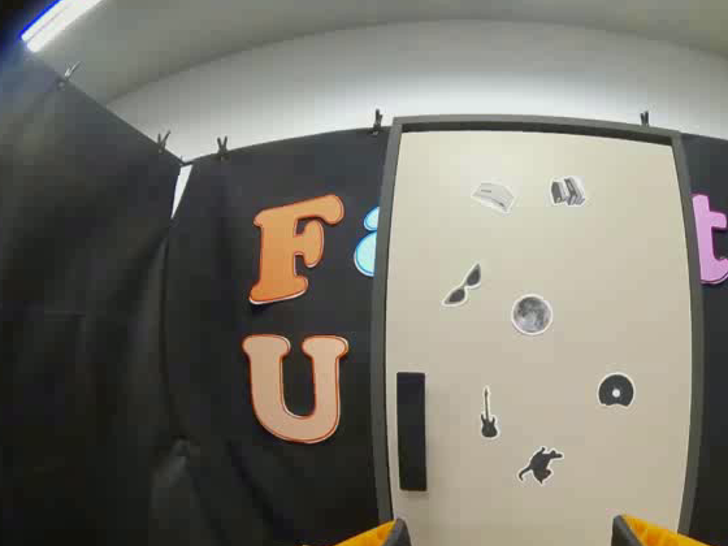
depth from camera for the shoe cabinet door at pixel 541,384
Use centimeters. No need to be exact. Just the number.
41
How far is point 619,497 from me, looking through this camera in centimeters? No need to be exact. Just the number.
35
Who's farther from the camera here, point 217,131 or point 332,298?
point 217,131
